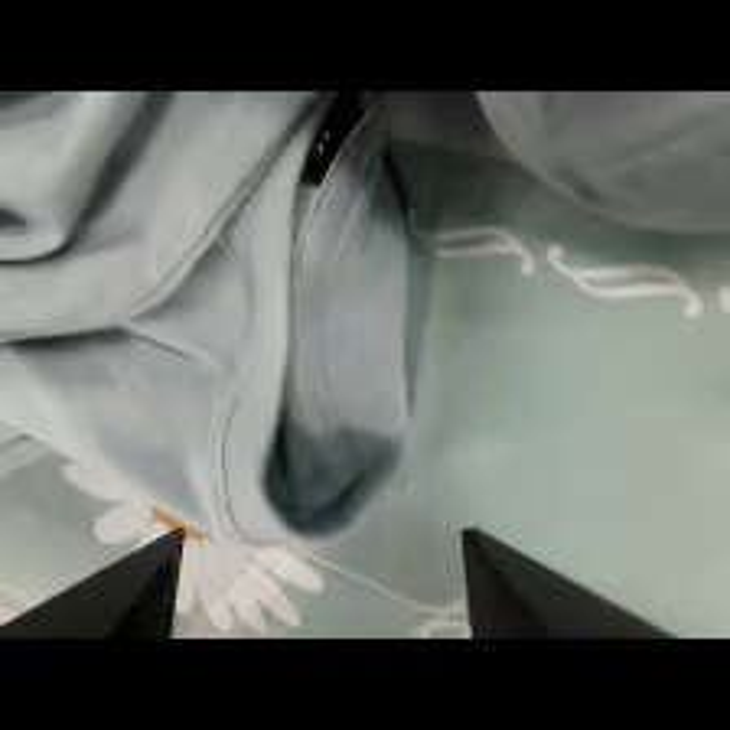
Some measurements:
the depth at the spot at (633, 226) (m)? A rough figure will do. It's 0.15 meters away.
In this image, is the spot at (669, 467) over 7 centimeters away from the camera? Yes.
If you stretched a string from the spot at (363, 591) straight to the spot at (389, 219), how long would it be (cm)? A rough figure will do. ~12 centimeters
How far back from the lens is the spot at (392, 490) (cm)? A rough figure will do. I'd say 22 centimeters.
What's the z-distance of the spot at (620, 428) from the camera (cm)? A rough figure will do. About 17 centimeters.
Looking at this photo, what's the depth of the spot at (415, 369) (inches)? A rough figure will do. Looks like 8 inches.
